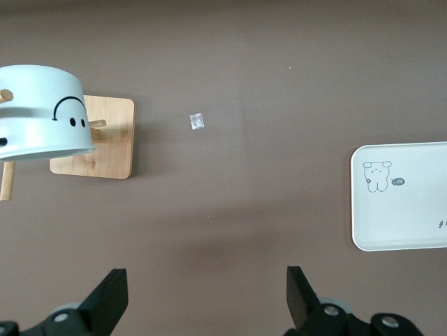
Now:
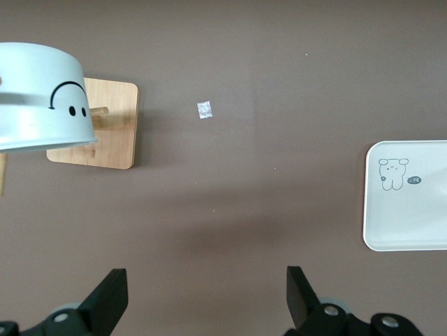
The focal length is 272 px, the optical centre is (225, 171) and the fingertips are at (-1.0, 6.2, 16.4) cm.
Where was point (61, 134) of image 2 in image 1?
[63, 142]
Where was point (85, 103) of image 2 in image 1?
[84, 115]
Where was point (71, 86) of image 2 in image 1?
[72, 100]
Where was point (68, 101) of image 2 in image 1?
[69, 114]
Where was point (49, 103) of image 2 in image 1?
[53, 115]
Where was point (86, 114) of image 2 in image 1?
[85, 125]
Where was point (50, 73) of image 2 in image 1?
[54, 89]
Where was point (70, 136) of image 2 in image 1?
[71, 144]
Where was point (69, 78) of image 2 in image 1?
[70, 93]
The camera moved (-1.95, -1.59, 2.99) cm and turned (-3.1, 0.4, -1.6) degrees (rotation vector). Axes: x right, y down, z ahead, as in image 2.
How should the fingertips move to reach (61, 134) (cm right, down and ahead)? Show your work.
Same point in image 1: (63, 142)
Lens distortion: small
Without the rotation = (63, 142) rotated by (3.1, -0.4, 1.6) degrees = (60, 122)
Shift in y = 122 - 134 = -12 px
Pixels from centre = 122 - 171 = -49 px
Depth = (focal length × move down - pixels from centre × move ahead) / shift = (272 × (-1.59) - (-49) × 2.99) / (-12) = (-432.48 - (-146.51)) / (-12) = -285.97 / (-12) = 23.8 cm
Right of the camera ≈ -14.6 cm
Down from the camera ≈ -3.3 cm
Offset = (right, down, depth) - fingertips = (-14.6, -3.3, 23.8) - (-1.0, 6.2, 16.4) = (-13.6, -9.5, 7.4) cm
Would the fingertips close on that exact spot? no
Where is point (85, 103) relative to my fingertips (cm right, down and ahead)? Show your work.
Same point in image 1: (84, 115)
Lens distortion: small
Without the rotation = (84, 115) rotated by (3.1, -0.4, 1.6) degrees = (82, 95)
Shift in y = 95 - 103 = -8 px, too small to triangulate
Estimated depth ≈ 27.7 cm
Right of the camera ≈ -14.4 cm
Down from the camera ≈ -7.0 cm
Offset = (right, down, depth) - fingertips = (-14.4, -7.0, 27.7) - (-1.0, 6.2, 16.4) = (-13.4, -13.2, 11.3) cm
Would the fingertips close on that exact spot? no
